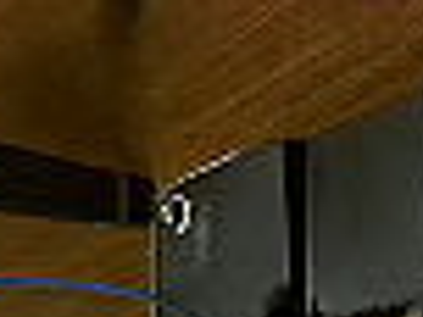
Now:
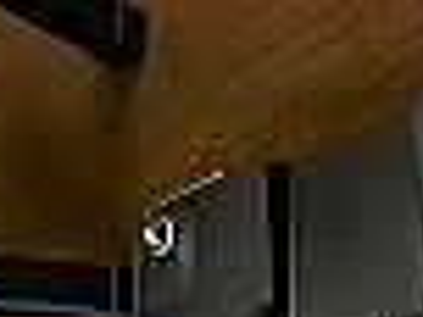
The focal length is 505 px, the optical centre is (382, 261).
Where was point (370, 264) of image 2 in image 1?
[389, 242]
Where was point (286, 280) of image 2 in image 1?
[304, 259]
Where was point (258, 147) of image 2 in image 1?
[274, 122]
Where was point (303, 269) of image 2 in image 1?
[321, 248]
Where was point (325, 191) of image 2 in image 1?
[343, 169]
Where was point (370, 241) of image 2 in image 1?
[389, 220]
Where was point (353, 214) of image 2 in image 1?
[372, 192]
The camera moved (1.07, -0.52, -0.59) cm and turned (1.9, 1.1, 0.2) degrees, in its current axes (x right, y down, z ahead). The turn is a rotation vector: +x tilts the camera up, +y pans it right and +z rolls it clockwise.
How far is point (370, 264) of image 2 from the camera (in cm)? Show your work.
Same point in image 1: (389, 242)
Lens distortion: small
With the camera's turn undone = (389, 242) rotated by (-1.9, -1.1, -0.2) degrees = (379, 259)
Parallax in x = 379 - 370 = 9 px, too small to triangulate
Depth by eye ≈ 55.3 cm
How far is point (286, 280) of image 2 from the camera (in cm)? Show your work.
Same point in image 1: (304, 259)
Lens distortion: small
With the camera's turn undone = (304, 259) rotated by (-1.9, -1.1, -0.2) degrees = (294, 276)
Parallax in x = 294 - 286 = 8 px, too small to triangulate
Depth by eye ≈ 58.8 cm
